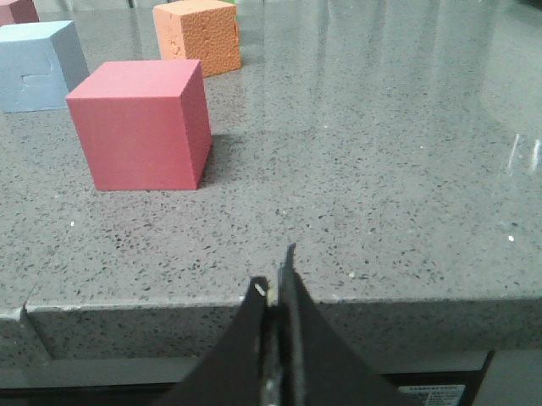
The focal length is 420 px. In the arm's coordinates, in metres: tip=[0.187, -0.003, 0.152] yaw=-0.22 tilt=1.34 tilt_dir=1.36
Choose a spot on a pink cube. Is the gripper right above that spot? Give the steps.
Pink cube: pixel (140, 116)
Going straight down, the gripper lands at: (290, 403)
Gap right in the picture ≈ -0.071 m
Gap up in the picture ≈ 0.132 m
Picture right, in the arm's axes = (cos(yaw), sin(yaw)) = (cos(-0.22), sin(-0.22)) = (0.976, -0.218)
Picture up, in the arm's axes = (-sin(yaw), cos(yaw)) = (0.218, 0.976)
Move = gap right * picture right + gap up * picture up = -0.071 * (0.976, -0.218) + 0.132 * (0.218, 0.976) = (-0.041, 0.144) m
Goal = tip + move = (0.187, -0.003) + (-0.041, 0.144) = (0.146, 0.141) m
Length of the move = sqrt((-0.041)^2 + 0.144^2) = 0.150 m
Lined up (within 0.02 m)? 0.150 >= 0.02, so no
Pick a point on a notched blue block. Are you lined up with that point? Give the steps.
Notched blue block: pixel (42, 58)
Going straight down, the gripper lands at: (290, 403)
Gap right in the picture ≈ -0.187 m
Gap up in the picture ≈ 0.269 m
Picture right, in the arm's axes = (cos(yaw), sin(yaw)) = (cos(-0.22), sin(-0.22)) = (0.976, -0.218)
Picture up, in the arm's axes = (-sin(yaw), cos(yaw)) = (0.218, 0.976)
Move = gap right * picture right + gap up * picture up = -0.187 * (0.976, -0.218) + 0.269 * (0.218, 0.976) = (-0.124, 0.303) m
Goal = tip + move = (0.187, -0.003) + (-0.124, 0.303) = (0.063, 0.300) m
Length of the move = sqrt((-0.124)^2 + 0.303^2) = 0.327 m
Lined up (within 0.02 m)? 0.327 >= 0.02, so no
